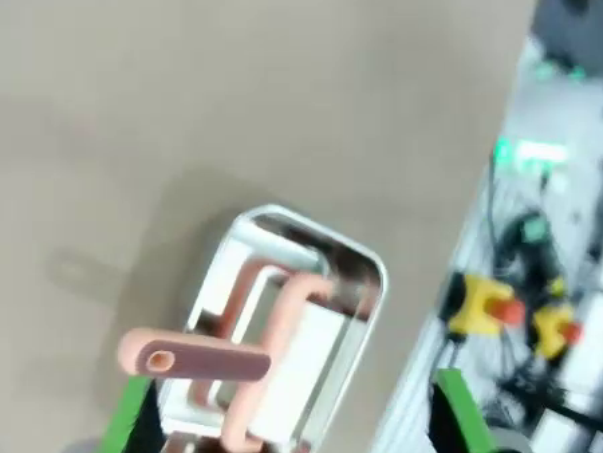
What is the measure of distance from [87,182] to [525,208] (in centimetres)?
65.9

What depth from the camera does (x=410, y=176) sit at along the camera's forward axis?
0.397 m

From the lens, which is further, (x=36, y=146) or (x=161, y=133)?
(x=161, y=133)

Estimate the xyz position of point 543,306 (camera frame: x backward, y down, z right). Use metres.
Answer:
(-0.763, 0.133, 0.419)

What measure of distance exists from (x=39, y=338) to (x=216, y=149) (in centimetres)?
16.7

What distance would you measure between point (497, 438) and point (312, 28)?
0.306 m

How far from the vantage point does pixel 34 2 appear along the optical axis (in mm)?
239

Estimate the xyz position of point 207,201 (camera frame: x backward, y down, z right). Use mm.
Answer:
(-313, -16, -61)

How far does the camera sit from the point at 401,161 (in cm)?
39.0

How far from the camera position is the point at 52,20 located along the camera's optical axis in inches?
9.74

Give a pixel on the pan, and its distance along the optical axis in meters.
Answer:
(272,347), 0.299 meters

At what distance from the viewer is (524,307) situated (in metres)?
0.753

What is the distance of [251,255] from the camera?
1.091ft

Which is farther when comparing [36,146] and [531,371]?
[531,371]

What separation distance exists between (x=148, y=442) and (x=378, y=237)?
29.5 centimetres

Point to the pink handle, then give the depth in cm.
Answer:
(197,358), 24.1 cm

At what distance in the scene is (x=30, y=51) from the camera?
0.800 feet

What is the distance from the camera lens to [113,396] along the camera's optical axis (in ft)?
0.970

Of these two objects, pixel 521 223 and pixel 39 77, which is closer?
pixel 39 77
